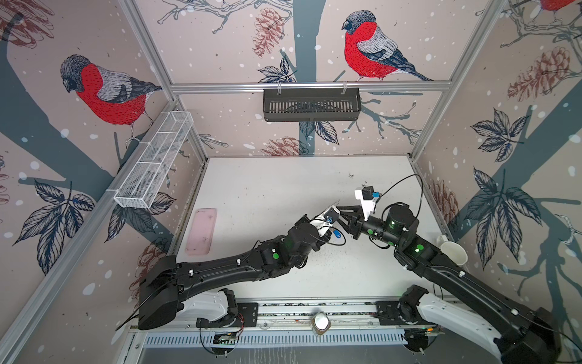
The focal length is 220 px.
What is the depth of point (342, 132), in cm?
119.3
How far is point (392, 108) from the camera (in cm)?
107.2
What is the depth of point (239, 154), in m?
1.305
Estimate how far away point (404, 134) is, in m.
1.186
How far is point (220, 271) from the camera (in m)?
0.468
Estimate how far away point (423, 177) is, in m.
1.201
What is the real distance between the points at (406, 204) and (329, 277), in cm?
43.4
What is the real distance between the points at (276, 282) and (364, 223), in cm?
42.6
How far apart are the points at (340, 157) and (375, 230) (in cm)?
71.1
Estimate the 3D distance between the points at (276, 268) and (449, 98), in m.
1.025
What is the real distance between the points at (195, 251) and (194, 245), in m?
0.033
